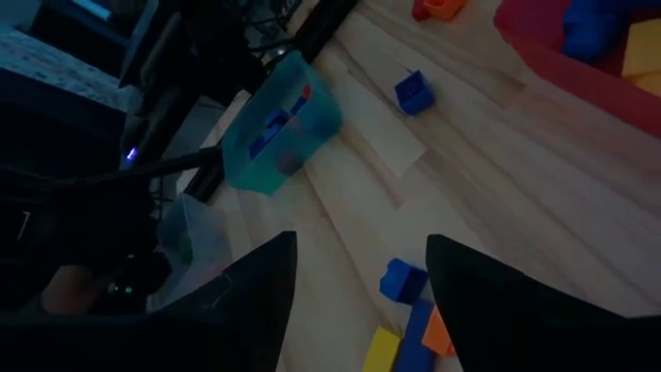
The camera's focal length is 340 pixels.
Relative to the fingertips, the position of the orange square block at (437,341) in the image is lower.
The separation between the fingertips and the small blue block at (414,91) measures 276 millimeters.
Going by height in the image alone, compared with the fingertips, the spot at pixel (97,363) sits lower.
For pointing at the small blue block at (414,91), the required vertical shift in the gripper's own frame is up.
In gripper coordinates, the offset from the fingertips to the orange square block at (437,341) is 63 millimeters to the right, 128 millimeters down and 86 millimeters forward.
